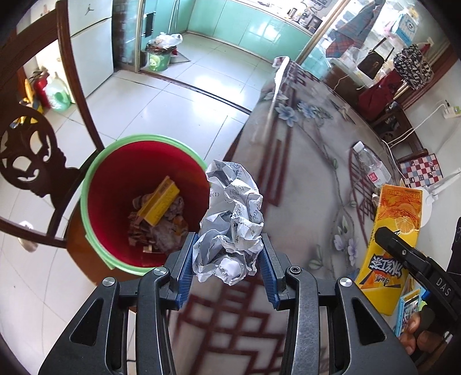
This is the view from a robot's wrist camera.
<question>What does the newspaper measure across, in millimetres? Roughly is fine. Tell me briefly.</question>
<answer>34 millimetres wide.</answer>
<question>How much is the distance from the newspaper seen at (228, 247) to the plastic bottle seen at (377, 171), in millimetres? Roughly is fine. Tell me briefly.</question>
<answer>Roughly 477 millimetres.</answer>
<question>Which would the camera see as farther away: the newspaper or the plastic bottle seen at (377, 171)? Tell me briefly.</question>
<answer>That's the plastic bottle.</answer>
